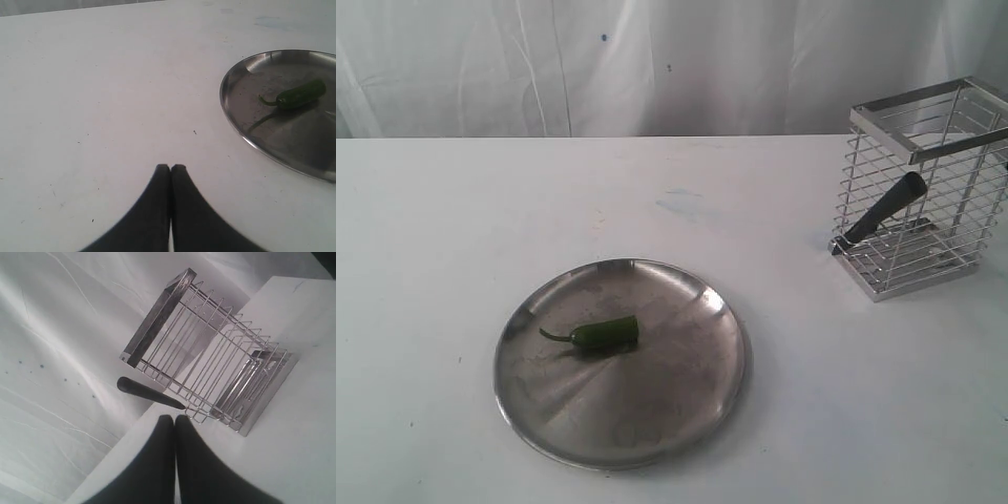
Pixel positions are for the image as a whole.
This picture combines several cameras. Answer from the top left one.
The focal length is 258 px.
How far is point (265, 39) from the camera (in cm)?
50.1
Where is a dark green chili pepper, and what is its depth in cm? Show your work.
Location: (300, 94)
Edge pixels: (267, 104), (325, 88)
Size in pixels = √((325 − 267)² + (104 − 88)²) = 60 px
Actual size ≈ 7.7 cm
Depth = focal length × actual size / size in pixels = 258 × 7.7 / 60 = 33.1 cm
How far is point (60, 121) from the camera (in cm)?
33.5
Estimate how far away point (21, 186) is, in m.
0.262
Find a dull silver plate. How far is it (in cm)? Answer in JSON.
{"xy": [236, 108], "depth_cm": 34.0}
